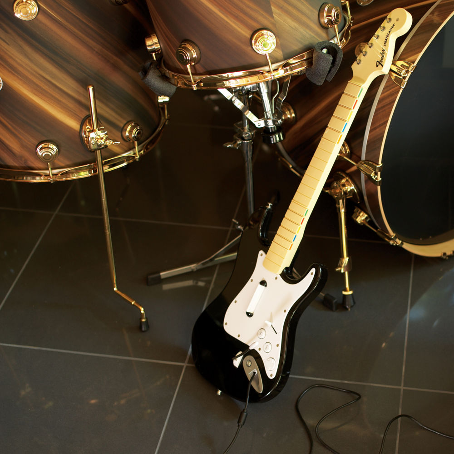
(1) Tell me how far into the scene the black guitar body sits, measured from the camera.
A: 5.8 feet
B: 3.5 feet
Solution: A
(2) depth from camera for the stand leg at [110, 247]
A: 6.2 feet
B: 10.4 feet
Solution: A
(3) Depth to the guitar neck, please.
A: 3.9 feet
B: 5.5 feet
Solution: B
